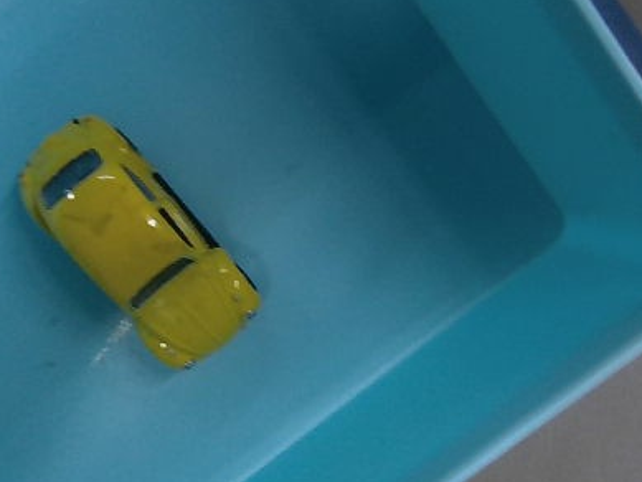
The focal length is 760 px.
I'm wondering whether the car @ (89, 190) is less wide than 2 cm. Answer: No.
